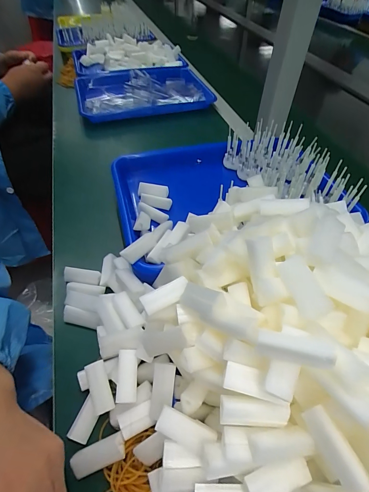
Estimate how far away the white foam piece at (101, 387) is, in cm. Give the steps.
Edges: (92, 363), (106, 412)
Real size ≈ 4.9 cm
Size in pixels = √((106 - 92)² + (412 - 363)²) = 51 px
Focal length ≈ 280 px
Distance = focal length · real size / size in pixels = 280 · 4.9 / 51 = 26.9 cm
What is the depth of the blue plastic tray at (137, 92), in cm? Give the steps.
Edges: (78, 107), (211, 91)
Real size ≈ 36.0 cm
Size in pixels = √((211 - 78)² + (107 - 91)²) = 134 px
Distance = focal length · real size / size in pixels = 280 · 36.0 / 134 = 75.2 cm
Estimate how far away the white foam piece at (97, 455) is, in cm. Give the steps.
Edges: (71, 468), (124, 443)
Real size ≈ 5.1 cm
Size in pixels = √((124 - 71)² + (468 - 443)²) = 59 px
Distance = focal length · real size / size in pixels = 280 · 5.1 / 59 = 24.2 cm
